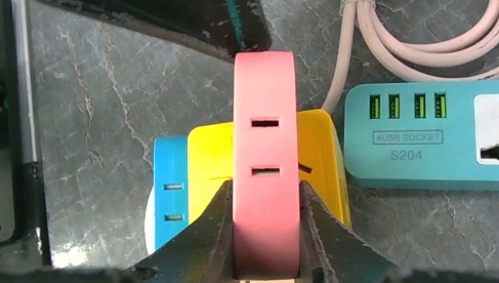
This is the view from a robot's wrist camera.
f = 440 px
Tell me the distance between the camera and the pink plug near (264, 148). Roughly is fine. The z-distance from the camera to the pink plug near (264, 148) is 11 cm.
how far away is pixel (308, 30) from the camera in this shot
Roughly is fine. From the look of it, pixel (308, 30) is 27 cm from the camera.
Tell me the distance between the camera and the blue block near (168, 190). Roughly is fine. Looking through the camera, the blue block near (168, 190) is about 18 cm away.
Verify: pixel (207, 63) has smaller depth from the camera than the yellow cube near (319, 148). True or false? false
quick q: pixel (448, 228) farther from cam than pixel (291, 175)? True or false? true
Quick one: depth of pixel (488, 188)? Roughly is fine. The picture puts pixel (488, 188) at a depth of 21 cm.
Kindly provide the distance between the yellow cube near (319, 148) and pixel (207, 63). Roughly is fine. The yellow cube near (319, 148) and pixel (207, 63) are 15 cm apart.
